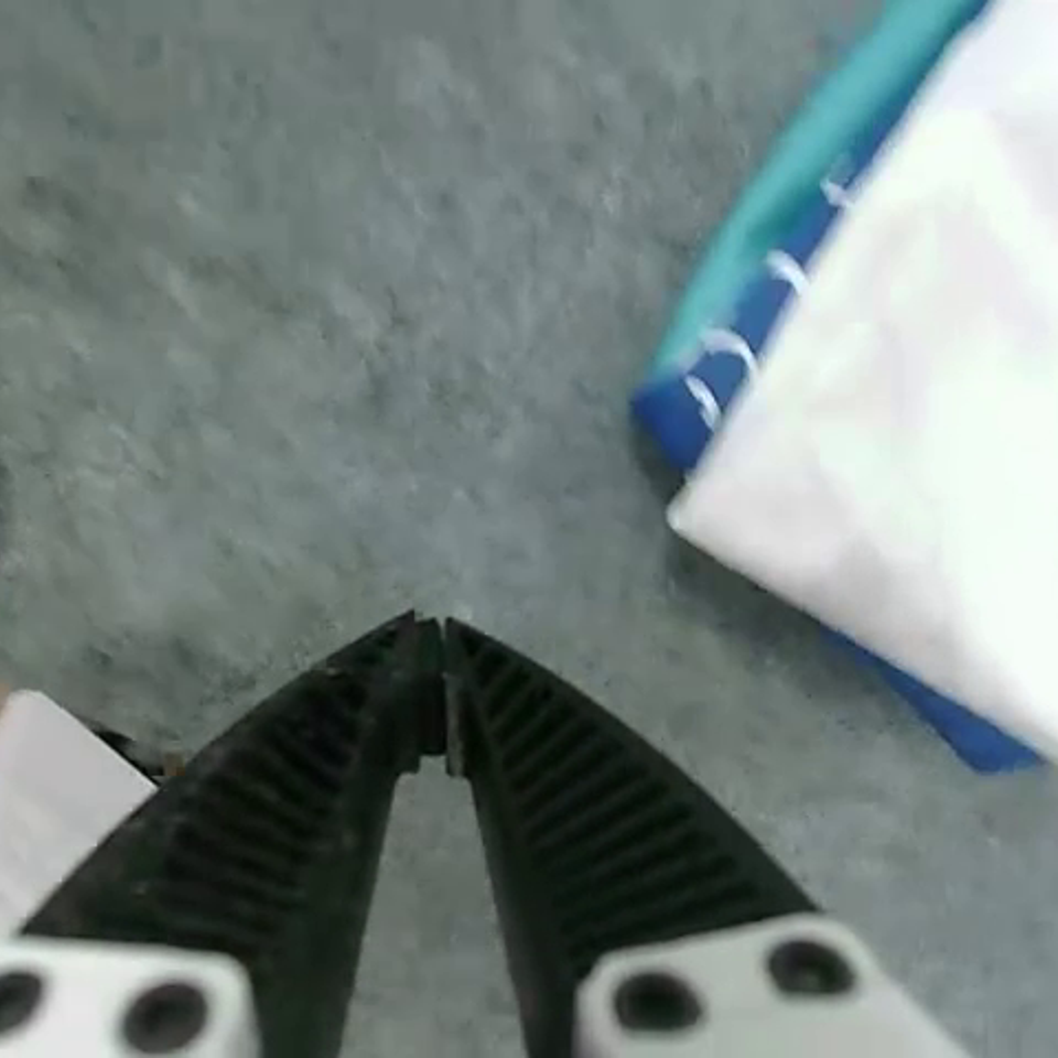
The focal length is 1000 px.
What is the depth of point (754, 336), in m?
0.242
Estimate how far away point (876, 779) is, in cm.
31.7
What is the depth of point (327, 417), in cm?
24.3
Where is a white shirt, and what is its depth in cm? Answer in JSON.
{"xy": [984, 375], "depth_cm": 24.2}
